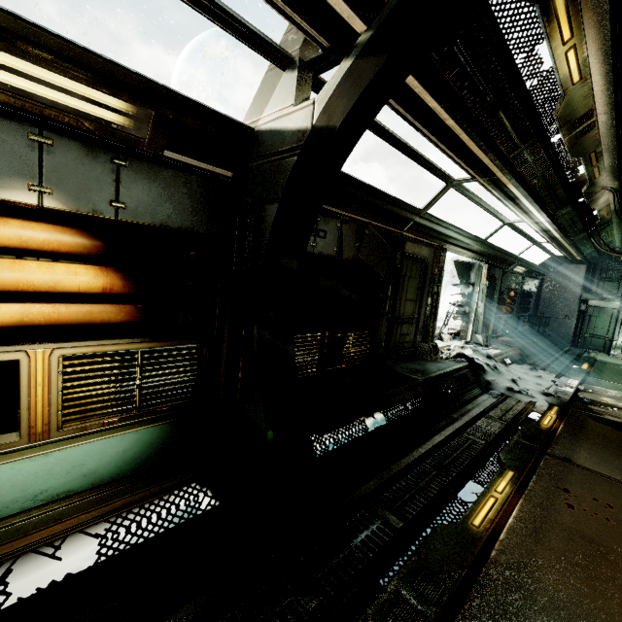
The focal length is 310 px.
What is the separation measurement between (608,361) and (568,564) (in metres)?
14.2

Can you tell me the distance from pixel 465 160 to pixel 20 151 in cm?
499

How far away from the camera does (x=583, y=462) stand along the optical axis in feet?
14.5

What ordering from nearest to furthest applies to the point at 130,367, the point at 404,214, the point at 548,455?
the point at 130,367, the point at 548,455, the point at 404,214

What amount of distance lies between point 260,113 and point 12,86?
6.20ft

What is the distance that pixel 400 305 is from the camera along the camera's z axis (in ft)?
22.2

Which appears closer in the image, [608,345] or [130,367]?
[130,367]

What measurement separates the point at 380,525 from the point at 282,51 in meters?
4.27

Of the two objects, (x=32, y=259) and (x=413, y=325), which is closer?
(x=32, y=259)

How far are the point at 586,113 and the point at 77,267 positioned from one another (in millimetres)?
6176

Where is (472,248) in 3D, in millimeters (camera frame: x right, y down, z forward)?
(4415, -1710, 8484)

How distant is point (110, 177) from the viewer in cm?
276

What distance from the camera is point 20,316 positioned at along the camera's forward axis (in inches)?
101

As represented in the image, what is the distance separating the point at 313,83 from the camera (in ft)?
9.95

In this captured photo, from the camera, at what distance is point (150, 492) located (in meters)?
2.47

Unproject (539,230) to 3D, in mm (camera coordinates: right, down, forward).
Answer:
(6313, -2212, 8578)

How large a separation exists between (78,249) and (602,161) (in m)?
7.89

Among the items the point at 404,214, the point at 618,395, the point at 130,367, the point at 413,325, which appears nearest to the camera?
the point at 130,367

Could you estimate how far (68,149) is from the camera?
8.32 ft

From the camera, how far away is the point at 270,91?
2998 mm

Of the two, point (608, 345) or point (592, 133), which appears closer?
point (592, 133)

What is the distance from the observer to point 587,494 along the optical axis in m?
3.68

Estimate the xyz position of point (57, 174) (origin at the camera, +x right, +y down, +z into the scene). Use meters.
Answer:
(-2.05, -1.10, 2.52)
